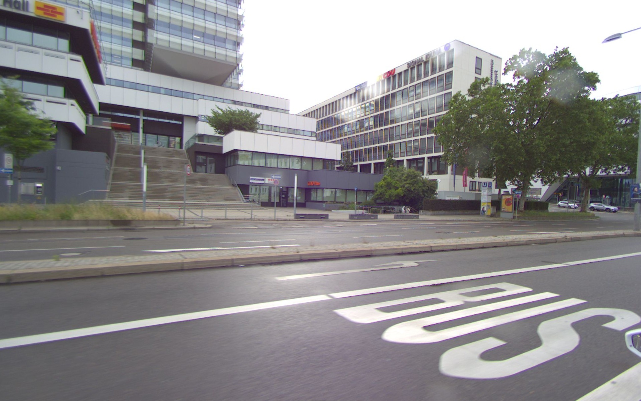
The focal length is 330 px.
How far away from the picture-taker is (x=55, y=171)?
101 ft

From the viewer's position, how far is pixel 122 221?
1659cm

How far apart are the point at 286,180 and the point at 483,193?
2484 centimetres

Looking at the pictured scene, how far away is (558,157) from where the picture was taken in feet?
115

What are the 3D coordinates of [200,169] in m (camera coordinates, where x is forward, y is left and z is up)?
(50.96, 19.03, 4.89)

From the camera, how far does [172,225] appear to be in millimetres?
17435

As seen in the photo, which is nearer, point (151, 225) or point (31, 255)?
point (31, 255)

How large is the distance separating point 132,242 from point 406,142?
57513 millimetres

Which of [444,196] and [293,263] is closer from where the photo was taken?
[293,263]

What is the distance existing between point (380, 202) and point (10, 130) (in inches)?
1575

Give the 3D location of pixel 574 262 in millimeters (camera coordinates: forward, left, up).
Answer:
(9129, -6970, -1578)

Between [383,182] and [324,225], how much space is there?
80.6 ft

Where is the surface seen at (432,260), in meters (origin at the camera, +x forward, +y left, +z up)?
(8.89, -2.96, -1.49)

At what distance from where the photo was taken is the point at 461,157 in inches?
1523

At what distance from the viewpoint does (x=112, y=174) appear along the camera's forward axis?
3788cm

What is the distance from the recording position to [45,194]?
31523 mm

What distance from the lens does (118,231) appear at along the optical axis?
1572 centimetres

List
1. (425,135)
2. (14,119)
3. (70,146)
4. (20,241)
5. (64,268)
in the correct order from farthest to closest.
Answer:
1. (425,135)
2. (70,146)
3. (14,119)
4. (20,241)
5. (64,268)

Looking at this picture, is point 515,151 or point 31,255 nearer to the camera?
point 31,255

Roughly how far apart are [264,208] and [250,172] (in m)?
8.37

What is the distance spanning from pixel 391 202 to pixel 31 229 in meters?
45.4

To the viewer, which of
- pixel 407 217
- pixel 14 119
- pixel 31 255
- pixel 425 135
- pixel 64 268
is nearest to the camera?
pixel 64 268

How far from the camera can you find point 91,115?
5514cm
